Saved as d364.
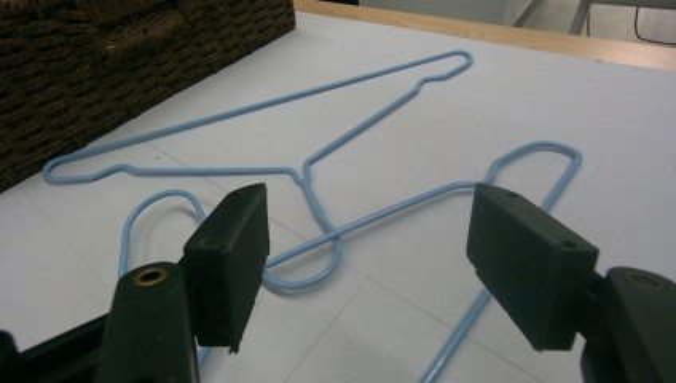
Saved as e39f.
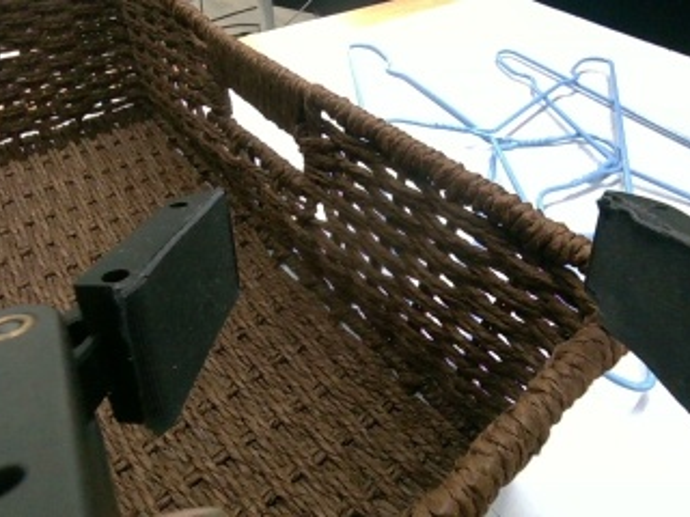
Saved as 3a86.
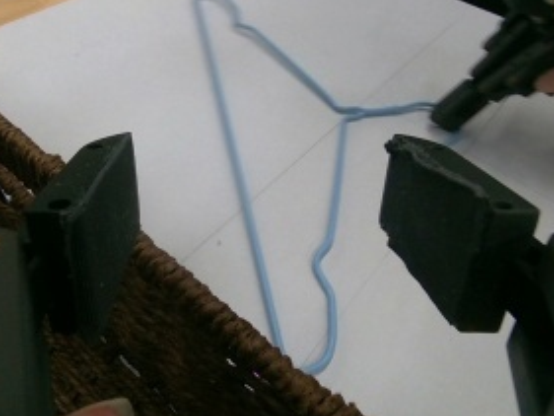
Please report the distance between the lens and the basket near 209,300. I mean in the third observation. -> The basket near 209,300 appears at a camera distance of 4.8 in.
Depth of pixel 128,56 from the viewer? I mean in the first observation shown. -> The range from the camera to pixel 128,56 is 12.2 in.
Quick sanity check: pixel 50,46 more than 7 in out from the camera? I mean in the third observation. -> Yes.
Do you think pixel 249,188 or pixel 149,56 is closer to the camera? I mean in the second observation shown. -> Between pixel 249,188 and pixel 149,56, the one closer to the camera is pixel 249,188.
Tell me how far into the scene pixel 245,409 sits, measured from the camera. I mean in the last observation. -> Relative to the camera, pixel 245,409 sits at a depth of 5.5 in.
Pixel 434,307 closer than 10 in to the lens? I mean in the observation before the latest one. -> Yes.
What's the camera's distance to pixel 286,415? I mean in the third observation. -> From where the picture was taken, pixel 286,415 is about 4.7 in away.
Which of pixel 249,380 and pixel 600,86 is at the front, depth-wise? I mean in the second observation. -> Comparing how far pixel 249,380 and pixel 600,86 are from the camera, the nearer is pixel 249,380.
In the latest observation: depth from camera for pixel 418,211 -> Along the camera's viewing axis, pixel 418,211 is 4.0 in out.
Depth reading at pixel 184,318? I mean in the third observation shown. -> The z-distance from the camera to pixel 184,318 is 5.3 in.
